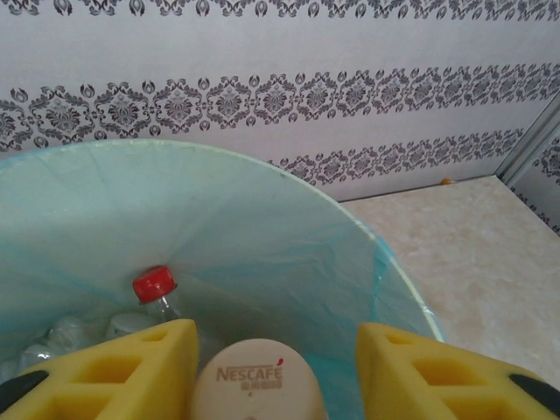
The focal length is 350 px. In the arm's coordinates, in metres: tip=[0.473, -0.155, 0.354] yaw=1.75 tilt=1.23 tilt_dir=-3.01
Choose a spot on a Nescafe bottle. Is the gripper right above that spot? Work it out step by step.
Nescafe bottle: at (255, 381)
Going straight down, the gripper lands: below the picture
Offset right in the picture ≈ -0.006 m
Offset up in the picture ≈ -0.015 m (measured in the arm's xy plane; from this camera angle, the point appears above the landing spot)
Picture right, in the arm's axes = (cos(yaw), sin(yaw)) = (cos(1.75), sin(1.75)) = (-0.178, 0.984)
Picture up, in the arm's axes = (-sin(yaw), cos(yaw)) = (-0.984, -0.178)
Move = offset right * picture right + offset up * picture up = -0.006 * (-0.178, 0.984) + (-0.015) * (-0.984, -0.178) = (0.016, -0.003) m
Target = tip + move = (0.473, -0.155) + (0.016, -0.003) = (0.489, -0.158) m
Distance to move = sqrt(0.016^2 + (-0.003)^2) = 0.016 m
Lined up (within 0.02 m)? 0.016 < 0.02, so yes
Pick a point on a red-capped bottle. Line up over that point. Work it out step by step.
Red-capped bottle: at (154, 284)
Going straight down, the gripper lands: below the picture
Offset right in the picture ≈ -0.071 m
Offset up in the picture ≈ 0.102 m
Picture right, in the arm's axes = (cos(yaw), sin(yaw)) = (cos(1.75), sin(1.75)) = (-0.178, 0.984)
Picture up, in the arm's axes = (-sin(yaw), cos(yaw)) = (-0.984, -0.178)
Move = offset right * picture right + offset up * picture up = -0.071 * (-0.178, 0.984) + 0.102 * (-0.984, -0.178) = (-0.088, -0.088) m
Target = tip + move = (0.473, -0.155) + (-0.088, -0.088) = (0.385, -0.243) m
Distance to move = sqrt((-0.088)^2 + (-0.088)^2) = 0.124 m
Lined up before the move (within 0.02 m)? 0.124 >= 0.02, so no
